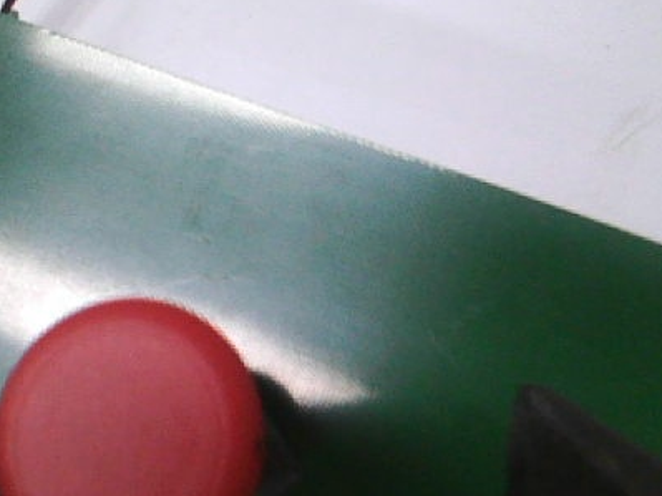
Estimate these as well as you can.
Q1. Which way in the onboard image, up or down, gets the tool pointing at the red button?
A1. Up, in the image.

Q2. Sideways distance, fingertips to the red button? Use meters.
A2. Maybe 0.016 m to the left.

